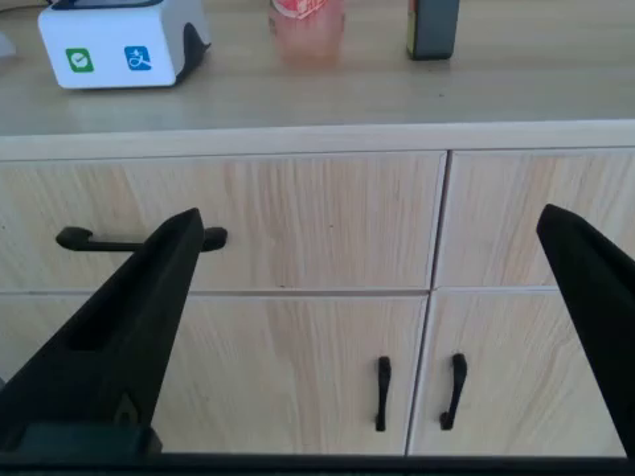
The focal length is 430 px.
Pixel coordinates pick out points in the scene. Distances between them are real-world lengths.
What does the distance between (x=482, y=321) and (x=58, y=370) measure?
402mm

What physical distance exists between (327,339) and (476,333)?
0.150 meters

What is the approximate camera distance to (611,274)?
0.091 metres

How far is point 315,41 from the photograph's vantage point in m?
0.362

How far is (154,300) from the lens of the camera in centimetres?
8.9

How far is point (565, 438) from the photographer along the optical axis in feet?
1.863

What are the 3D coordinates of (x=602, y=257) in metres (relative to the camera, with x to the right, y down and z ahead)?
(0.066, 0.004, 0.096)

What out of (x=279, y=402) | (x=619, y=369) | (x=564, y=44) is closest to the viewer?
(x=619, y=369)

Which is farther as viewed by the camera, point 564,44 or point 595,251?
point 564,44

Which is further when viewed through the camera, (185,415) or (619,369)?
(185,415)

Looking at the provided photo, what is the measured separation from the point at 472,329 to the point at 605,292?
0.354m

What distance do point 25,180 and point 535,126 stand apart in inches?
13.93

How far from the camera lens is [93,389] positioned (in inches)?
2.67

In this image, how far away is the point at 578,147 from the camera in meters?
0.291

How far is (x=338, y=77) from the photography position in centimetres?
35.4

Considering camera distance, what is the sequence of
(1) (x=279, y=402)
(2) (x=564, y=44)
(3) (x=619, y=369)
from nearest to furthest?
(3) (x=619, y=369), (2) (x=564, y=44), (1) (x=279, y=402)

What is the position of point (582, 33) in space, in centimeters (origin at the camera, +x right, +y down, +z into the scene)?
(26.8, -20.7, 41.9)

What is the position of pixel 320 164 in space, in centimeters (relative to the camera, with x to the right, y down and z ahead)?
(0.3, -5.1, 30.0)

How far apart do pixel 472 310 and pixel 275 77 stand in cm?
27.4

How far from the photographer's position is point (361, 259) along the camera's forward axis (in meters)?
0.358

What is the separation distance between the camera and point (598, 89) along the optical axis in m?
0.312

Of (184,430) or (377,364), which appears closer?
(377,364)

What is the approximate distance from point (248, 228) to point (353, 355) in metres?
0.190
